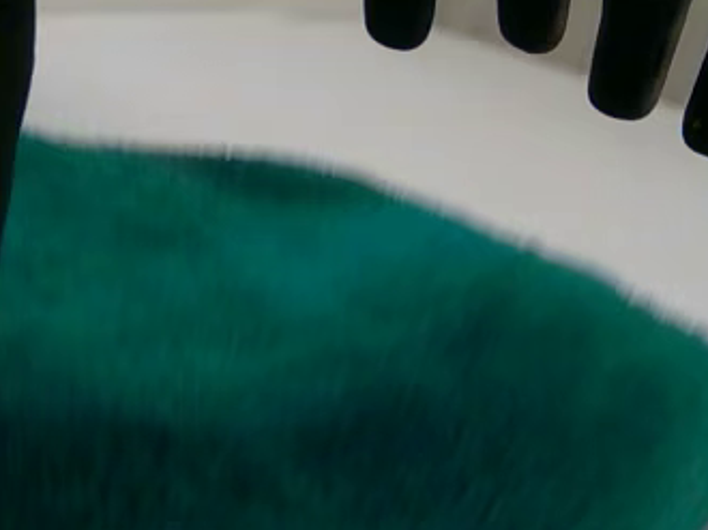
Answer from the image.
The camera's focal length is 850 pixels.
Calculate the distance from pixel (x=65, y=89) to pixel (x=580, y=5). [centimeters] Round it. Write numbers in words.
forty-five centimetres
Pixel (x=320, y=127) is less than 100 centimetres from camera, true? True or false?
true
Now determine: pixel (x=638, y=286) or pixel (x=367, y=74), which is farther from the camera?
pixel (x=367, y=74)
